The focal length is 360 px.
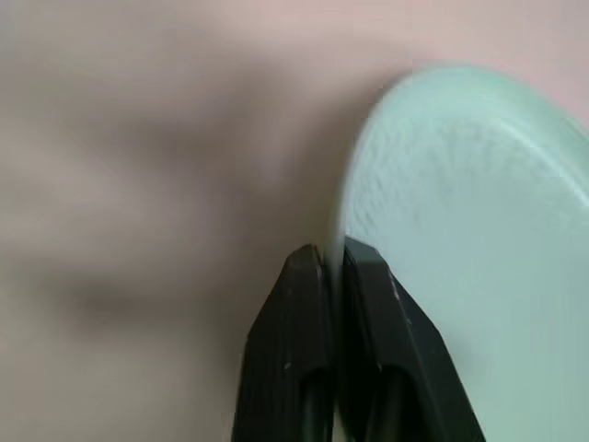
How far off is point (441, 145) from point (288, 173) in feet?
0.202

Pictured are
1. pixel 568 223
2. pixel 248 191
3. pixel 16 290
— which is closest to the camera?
pixel 16 290

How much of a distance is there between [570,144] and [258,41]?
159mm

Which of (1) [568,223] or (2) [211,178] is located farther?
(1) [568,223]

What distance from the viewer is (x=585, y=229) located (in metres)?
0.180

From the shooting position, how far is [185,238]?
0.109 meters

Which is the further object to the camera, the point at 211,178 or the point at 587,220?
the point at 587,220

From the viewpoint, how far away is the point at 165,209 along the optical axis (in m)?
0.110

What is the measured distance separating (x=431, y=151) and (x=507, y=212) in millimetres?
49

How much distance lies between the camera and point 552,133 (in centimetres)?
17.5

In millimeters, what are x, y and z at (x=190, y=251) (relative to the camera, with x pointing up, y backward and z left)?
(-9, -108, 30)

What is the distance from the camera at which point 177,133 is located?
0.383 feet

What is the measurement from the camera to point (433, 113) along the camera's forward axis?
0.462ft

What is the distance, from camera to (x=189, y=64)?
0.406 feet

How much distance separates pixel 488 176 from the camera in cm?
15.2

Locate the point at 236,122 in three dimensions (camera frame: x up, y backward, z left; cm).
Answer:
(3.4, -12.5, 1.8)

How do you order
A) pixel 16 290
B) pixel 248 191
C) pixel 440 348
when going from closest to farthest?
pixel 440 348 → pixel 16 290 → pixel 248 191

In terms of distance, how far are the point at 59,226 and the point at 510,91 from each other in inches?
7.39

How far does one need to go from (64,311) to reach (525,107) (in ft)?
0.658

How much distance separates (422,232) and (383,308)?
6.6 cm

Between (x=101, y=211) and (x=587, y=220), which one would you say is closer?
(x=101, y=211)

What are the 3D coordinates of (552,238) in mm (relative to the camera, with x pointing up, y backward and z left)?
(-8, -166, -122)

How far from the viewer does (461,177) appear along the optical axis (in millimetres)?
143
